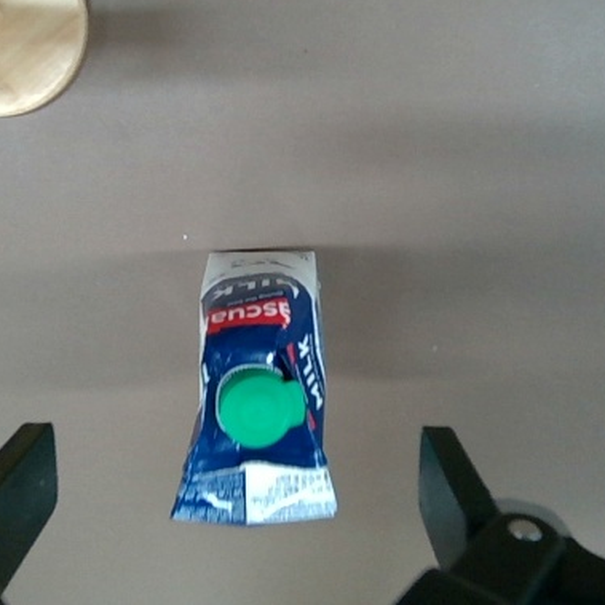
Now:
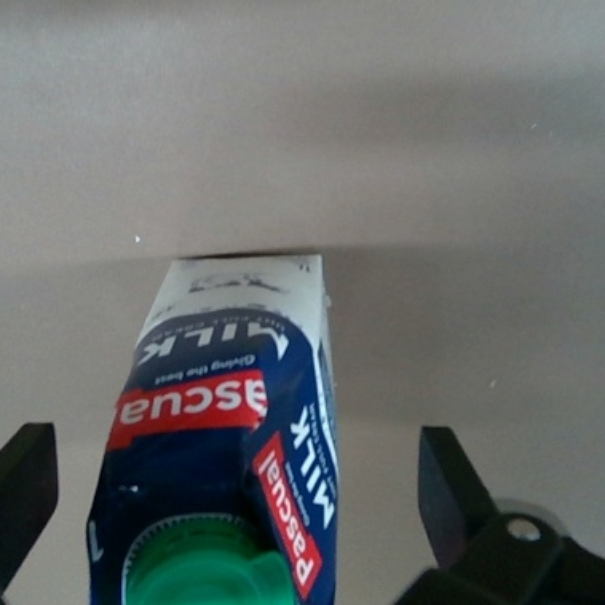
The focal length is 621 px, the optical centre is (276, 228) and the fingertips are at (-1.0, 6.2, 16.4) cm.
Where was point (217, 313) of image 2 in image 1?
[255, 275]
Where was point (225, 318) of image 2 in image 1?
[261, 277]
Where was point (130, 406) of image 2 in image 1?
[215, 315]
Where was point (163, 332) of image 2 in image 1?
[223, 285]
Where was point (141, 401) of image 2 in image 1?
[221, 312]
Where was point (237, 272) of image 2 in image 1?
[259, 258]
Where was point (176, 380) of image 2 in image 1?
[239, 303]
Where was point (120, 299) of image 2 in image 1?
[169, 280]
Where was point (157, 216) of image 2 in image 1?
[200, 221]
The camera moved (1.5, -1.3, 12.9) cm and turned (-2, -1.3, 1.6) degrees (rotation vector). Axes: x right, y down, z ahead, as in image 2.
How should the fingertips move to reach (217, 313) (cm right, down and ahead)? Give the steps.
In image 1: (255, 275)
Lens distortion: small
With the camera's turn undone = (255, 275) rotated by (2, 1.3, -1.6) degrees = (270, 254)
Disparity in y = 254 - 313 = -59 px
Pixels from centre = 254 - 228 = 26 px
Depth = (focal length × move down - pixels from centre × move ahead) / disparity = (621 × (-1.3) - 26 × 12.9) / (-59) = (-807.3 - 335.4) / (-59) = -1142.7 / (-59) = 19.4 cm
Right of the camera = (x - centre x) × depth / focal length = (217 - 276) × 19.4 / 621 = -1.8 cm
Down from the camera = (y - centre y) × depth / focal length = (313 - 228) × 19.4 / 621 = 2.7 cm
From the fingertips = (right, down, depth) - fingertips = (-1.8, 2.7, 19.4) - (-1.0, 6.2, 16.4) = (-0.8, -3.5, 3.0) cm
Is that point where the fingertips would close? no
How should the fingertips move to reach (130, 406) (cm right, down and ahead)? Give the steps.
In image 1: (215, 315)
Lens distortion: small
With the camera's turn undone = (215, 315) rotated by (2, 1.3, -1.6) degrees = (232, 294)
Disparity in y = 294 - 406 = -112 px
Pixels from centre = 294 - 228 = 66 px
Depth = (focal length × move down - pixels from centre × move ahead) / disparity = (621 × (-1.3) - 66 × 12.9) / (-112) = (-807.3 - 851.4) / (-112) = -1658.7 / (-112) = 14.8 cm
Right of the camera = (x - centre x) × depth / focal length = (130 - 276) × 14.8 / 621 = -3.5 cm
Down from the camera = (y - centre y) × depth / focal length = (406 - 228) × 14.8 / 621 = 4.2 cm
From the fingertips = (right, down, depth) - fingertips = (-3.5, 4.2, 14.8) - (-1.0, 6.2, 16.4) = (-2.5, -2.0, -1.6) cm
Is that point where the fingertips would close? no
